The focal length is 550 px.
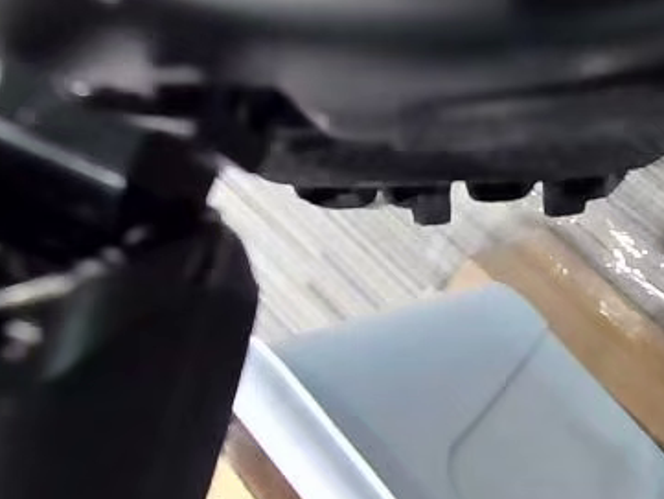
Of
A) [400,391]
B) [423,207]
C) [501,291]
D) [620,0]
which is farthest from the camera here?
[501,291]

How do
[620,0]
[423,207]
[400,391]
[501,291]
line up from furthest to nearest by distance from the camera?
[501,291] > [400,391] > [423,207] > [620,0]

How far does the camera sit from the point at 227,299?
0.205ft

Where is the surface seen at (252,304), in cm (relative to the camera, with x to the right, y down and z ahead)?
(-0.9, 0.7, 6.8)

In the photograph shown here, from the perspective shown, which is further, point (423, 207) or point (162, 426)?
point (423, 207)

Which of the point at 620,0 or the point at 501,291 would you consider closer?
the point at 620,0

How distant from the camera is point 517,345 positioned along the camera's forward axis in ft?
1.423

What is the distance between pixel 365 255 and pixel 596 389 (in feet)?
1.566

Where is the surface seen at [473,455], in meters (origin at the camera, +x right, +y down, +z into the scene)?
(0.081, 0.118, 0.300)

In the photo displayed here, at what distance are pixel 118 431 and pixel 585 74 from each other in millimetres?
55

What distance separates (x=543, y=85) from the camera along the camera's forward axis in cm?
5.1

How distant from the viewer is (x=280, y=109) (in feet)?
0.180

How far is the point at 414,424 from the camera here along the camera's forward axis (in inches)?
11.24

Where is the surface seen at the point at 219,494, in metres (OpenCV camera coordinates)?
(-0.053, 0.118, 0.264)

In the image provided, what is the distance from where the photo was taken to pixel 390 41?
0.158 ft

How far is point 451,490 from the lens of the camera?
0.267m

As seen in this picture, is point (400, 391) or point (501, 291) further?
point (501, 291)

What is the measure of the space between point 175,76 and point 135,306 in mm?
21

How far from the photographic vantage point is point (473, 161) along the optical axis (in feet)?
0.204

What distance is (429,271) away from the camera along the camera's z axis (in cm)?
80.0

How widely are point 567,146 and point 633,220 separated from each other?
2.104 ft

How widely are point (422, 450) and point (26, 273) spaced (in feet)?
0.840
